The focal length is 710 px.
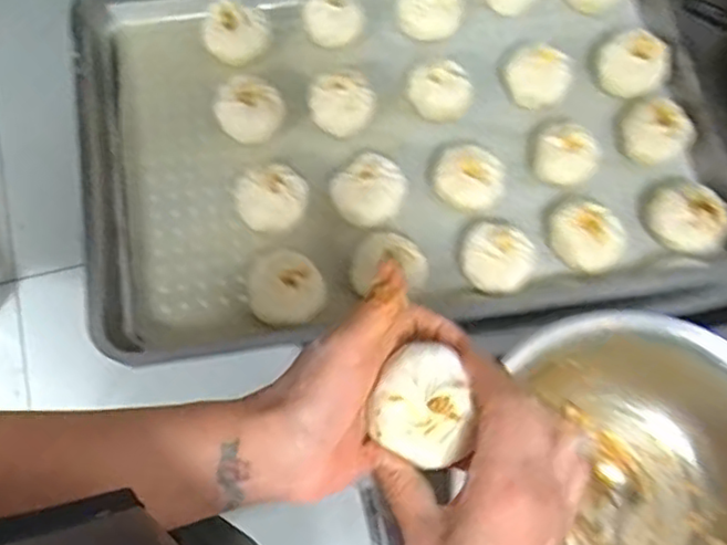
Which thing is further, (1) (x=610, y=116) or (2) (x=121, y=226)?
(1) (x=610, y=116)

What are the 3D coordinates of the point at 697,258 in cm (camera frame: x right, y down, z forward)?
(29.1, -1.3, 65.0)

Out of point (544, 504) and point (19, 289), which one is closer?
point (544, 504)

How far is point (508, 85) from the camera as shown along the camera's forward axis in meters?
0.705

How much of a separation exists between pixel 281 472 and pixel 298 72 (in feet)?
1.535

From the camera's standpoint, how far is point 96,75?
0.660 m

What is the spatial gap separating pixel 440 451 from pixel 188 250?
0.356m

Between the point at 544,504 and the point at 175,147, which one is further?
the point at 175,147

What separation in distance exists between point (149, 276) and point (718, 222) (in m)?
0.507

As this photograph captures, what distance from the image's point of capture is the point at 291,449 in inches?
13.91

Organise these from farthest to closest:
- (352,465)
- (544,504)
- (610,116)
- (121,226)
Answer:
(610,116), (121,226), (352,465), (544,504)

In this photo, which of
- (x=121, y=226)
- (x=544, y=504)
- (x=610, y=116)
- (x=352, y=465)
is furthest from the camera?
(x=610, y=116)

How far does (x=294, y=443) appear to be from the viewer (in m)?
0.353

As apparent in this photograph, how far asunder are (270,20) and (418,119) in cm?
18.1

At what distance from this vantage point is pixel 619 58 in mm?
698

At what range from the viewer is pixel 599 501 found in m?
0.605

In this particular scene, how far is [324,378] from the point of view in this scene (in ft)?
1.157

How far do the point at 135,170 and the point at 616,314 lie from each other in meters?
0.451

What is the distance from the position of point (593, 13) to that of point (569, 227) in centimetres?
25.1

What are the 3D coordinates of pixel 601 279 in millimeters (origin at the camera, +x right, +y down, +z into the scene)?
(207, 6, 642)

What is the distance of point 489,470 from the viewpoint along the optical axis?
0.339 meters

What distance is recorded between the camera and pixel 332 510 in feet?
4.210

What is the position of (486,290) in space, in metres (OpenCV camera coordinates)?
(0.105, 0.015, 0.627)
